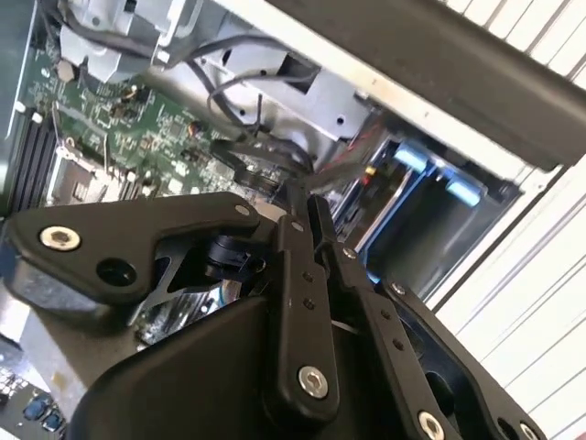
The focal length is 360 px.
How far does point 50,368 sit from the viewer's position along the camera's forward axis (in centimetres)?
6.5

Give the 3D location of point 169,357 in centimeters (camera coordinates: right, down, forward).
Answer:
(-2.2, 2.5, 6.5)

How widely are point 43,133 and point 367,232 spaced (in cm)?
37.2

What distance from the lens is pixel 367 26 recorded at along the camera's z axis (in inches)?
6.32

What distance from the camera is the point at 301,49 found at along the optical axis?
6.71 inches

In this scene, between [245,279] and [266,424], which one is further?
[245,279]

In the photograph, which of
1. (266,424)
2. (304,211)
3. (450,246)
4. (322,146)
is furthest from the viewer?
(322,146)

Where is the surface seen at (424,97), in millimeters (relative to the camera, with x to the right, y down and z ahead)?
(61, -55, 166)

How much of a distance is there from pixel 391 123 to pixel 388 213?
51 mm

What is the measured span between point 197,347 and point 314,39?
0.149 m

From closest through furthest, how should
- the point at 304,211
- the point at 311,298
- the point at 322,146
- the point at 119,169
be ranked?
the point at 311,298, the point at 304,211, the point at 322,146, the point at 119,169

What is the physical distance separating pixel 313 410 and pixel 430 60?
0.501ft

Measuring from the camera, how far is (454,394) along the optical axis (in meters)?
0.094

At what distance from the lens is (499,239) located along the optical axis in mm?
179

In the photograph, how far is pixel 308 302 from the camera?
0.087 meters

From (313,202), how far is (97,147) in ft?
1.051

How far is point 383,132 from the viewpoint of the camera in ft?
0.655

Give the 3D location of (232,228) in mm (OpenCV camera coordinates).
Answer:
(-18, 3, 111)

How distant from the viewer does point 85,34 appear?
0.234 metres

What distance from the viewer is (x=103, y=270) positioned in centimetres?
7.2

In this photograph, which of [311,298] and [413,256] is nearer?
[311,298]

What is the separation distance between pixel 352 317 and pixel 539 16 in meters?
0.308

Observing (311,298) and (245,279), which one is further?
(245,279)
